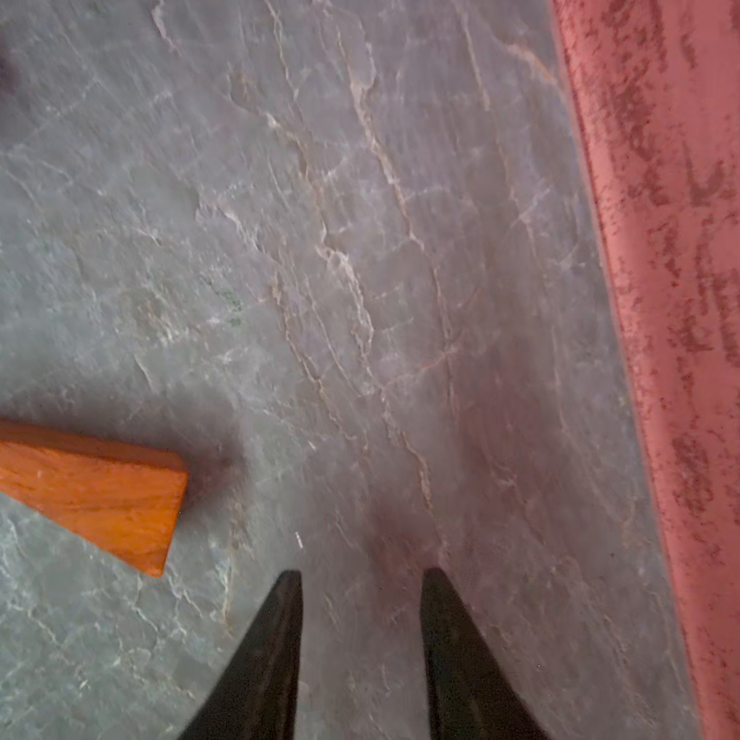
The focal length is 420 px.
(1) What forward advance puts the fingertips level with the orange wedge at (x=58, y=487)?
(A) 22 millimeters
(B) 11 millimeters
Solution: (B)
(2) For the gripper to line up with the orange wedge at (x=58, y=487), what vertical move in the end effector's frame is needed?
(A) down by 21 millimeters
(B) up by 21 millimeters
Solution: (B)
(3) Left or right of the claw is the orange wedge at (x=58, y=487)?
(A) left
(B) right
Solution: (A)
